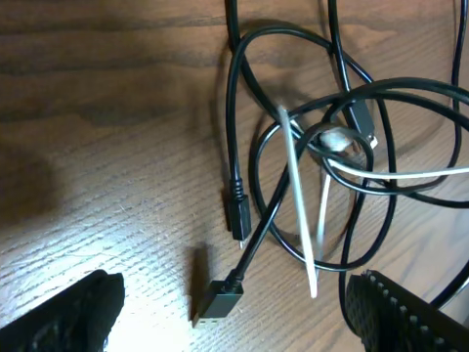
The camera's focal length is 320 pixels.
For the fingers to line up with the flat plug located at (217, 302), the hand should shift 0.9 centimeters left.
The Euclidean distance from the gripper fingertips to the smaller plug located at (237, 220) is 6.4 centimeters.
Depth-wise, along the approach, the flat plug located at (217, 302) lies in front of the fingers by 3.7 centimeters.
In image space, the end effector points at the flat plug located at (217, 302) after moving down.
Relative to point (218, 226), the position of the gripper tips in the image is lower.
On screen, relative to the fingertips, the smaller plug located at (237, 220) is higher.
